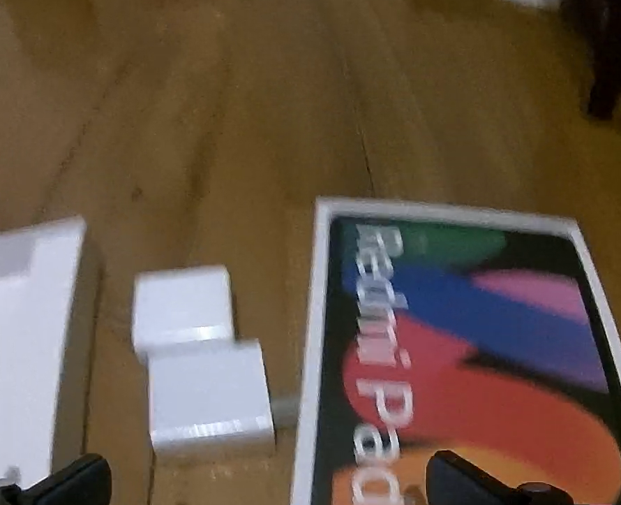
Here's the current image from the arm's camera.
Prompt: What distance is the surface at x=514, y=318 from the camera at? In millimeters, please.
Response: approximately 256 mm

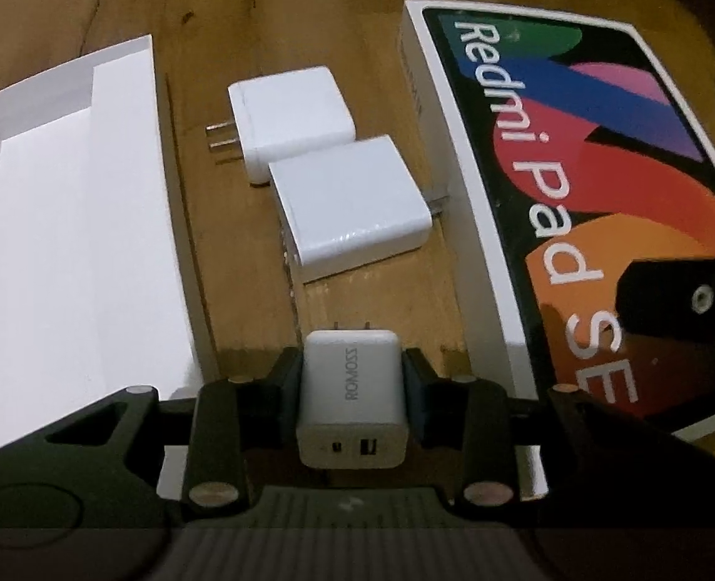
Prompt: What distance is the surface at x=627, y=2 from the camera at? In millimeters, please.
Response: approximately 318 mm

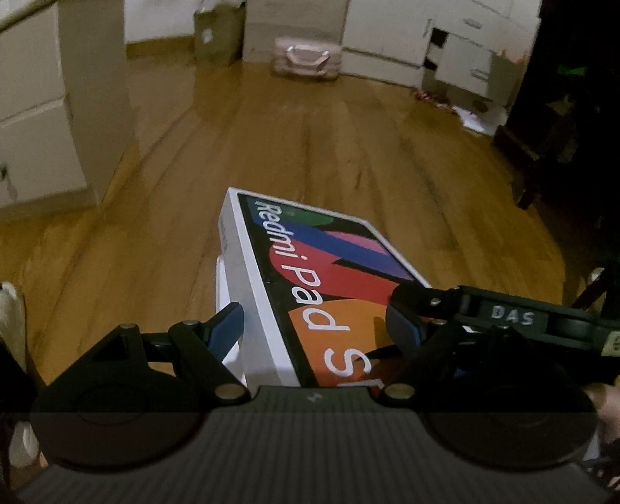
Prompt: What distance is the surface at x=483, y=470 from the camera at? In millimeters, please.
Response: approximately 34 mm

